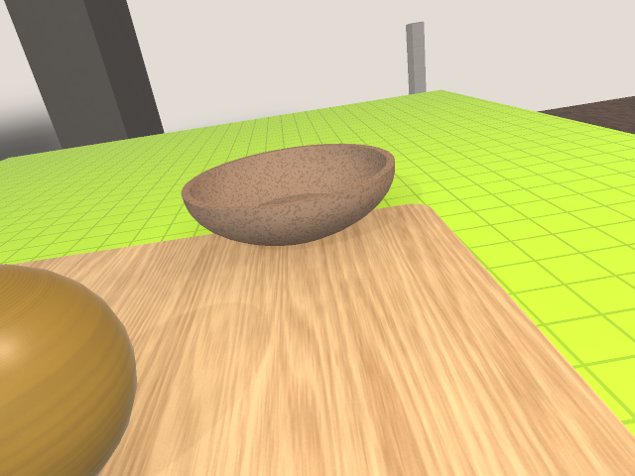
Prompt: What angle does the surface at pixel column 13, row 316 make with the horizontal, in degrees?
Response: approximately 36 deg

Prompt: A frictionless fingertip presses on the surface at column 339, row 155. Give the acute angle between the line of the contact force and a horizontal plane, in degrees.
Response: approximately 12 deg

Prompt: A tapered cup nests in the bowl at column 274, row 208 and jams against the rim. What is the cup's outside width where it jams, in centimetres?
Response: approximately 12.1 centimetres

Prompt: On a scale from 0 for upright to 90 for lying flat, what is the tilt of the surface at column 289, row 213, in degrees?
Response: approximately 6 deg

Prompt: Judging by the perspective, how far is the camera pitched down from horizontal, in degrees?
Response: approximately 24 deg

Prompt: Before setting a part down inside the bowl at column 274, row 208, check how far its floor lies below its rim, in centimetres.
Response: approximately 3.0 centimetres

